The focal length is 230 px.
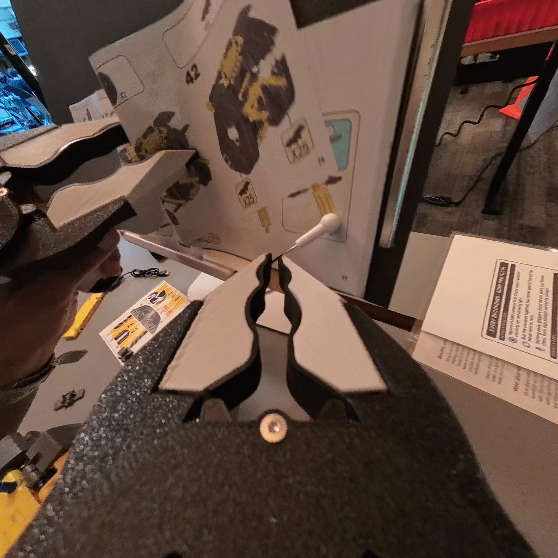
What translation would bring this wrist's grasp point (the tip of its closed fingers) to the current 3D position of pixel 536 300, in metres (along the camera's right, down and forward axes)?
(0.284, 0.039, 0.106)

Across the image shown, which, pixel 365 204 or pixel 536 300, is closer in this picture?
pixel 365 204

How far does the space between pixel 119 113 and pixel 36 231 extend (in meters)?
0.098

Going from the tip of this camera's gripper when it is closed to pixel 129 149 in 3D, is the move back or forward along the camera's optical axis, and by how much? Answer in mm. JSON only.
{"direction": "forward", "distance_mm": 40}

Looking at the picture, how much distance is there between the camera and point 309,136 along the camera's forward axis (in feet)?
0.395

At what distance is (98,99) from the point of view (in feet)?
0.700

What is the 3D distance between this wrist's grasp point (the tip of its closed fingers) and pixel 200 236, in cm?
8.8

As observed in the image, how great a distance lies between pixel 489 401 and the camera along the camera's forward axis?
21.1 centimetres

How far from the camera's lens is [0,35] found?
99.7 centimetres

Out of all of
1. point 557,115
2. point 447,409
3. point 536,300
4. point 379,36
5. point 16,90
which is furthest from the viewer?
point 16,90

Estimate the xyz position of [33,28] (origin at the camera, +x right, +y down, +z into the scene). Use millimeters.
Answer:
(-256, -261, 244)

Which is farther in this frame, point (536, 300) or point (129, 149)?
point (536, 300)

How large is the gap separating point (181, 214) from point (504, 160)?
5.954 ft

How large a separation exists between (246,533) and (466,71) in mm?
1538

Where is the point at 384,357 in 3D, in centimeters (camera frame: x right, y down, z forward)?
(3.3, 2.4, 7.3)

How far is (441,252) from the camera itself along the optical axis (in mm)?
331

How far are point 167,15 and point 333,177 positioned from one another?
0.473ft

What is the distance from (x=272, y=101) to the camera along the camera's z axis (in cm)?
12.4

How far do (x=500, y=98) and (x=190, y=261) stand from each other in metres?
3.487

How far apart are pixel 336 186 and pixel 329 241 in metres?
0.031

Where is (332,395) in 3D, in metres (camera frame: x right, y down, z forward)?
(0.015, 0.032, 0.065)

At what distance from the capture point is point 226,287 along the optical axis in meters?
0.104

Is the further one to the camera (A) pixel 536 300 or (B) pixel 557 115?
(B) pixel 557 115

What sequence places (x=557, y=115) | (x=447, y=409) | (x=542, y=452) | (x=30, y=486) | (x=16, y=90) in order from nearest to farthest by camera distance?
1. (x=447, y=409)
2. (x=30, y=486)
3. (x=542, y=452)
4. (x=557, y=115)
5. (x=16, y=90)

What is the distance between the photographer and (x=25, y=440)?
6.32 inches

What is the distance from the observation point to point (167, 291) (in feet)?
1.344

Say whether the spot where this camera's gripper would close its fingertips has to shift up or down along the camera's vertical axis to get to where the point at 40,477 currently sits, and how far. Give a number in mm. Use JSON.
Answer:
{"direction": "down", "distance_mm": 133}
